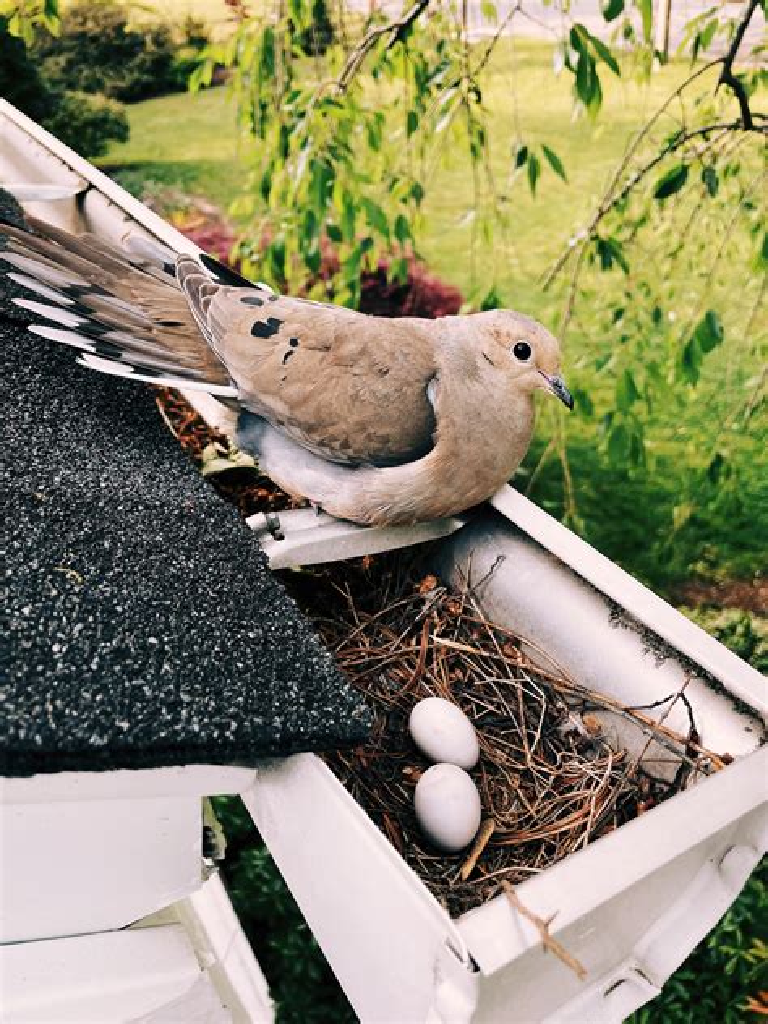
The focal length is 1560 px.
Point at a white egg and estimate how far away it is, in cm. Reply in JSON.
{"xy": [448, 807], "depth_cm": 47.4}
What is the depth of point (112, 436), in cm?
53.2
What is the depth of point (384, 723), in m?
0.52
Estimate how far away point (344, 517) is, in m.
0.54
